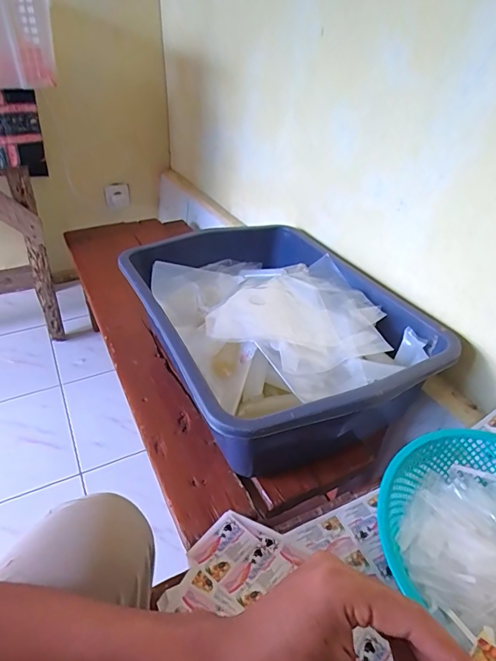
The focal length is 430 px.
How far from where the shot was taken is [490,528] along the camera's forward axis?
424mm

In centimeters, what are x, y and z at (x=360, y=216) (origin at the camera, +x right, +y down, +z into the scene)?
(19.9, -20.2, 75.4)

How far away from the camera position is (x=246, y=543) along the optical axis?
1.577ft

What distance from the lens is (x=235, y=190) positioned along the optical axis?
1211mm

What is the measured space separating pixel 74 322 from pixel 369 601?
4.262ft

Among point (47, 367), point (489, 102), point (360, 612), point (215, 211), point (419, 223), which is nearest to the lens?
point (360, 612)

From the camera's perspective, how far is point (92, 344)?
1.252 metres

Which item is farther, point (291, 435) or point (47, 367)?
point (47, 367)

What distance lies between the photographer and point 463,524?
1.393 ft

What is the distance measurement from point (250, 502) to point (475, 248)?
1.451 feet

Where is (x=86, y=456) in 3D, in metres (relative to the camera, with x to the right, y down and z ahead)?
(-0.349, 0.272, 0.923)

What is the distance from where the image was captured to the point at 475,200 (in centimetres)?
55.1

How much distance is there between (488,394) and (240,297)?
37.5cm

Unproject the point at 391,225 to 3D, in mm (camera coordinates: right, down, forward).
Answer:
(230, -168, 684)

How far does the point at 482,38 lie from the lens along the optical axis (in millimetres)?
497

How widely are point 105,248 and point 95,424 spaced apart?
0.516 metres

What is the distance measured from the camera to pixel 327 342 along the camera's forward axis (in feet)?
2.030

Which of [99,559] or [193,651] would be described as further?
[99,559]

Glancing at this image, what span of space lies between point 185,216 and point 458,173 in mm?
877

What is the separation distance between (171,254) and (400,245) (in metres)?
0.417

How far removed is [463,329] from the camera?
60.3cm

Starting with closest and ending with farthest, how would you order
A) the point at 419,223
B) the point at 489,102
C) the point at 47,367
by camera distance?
the point at 489,102
the point at 419,223
the point at 47,367

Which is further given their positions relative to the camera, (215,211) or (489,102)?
(215,211)
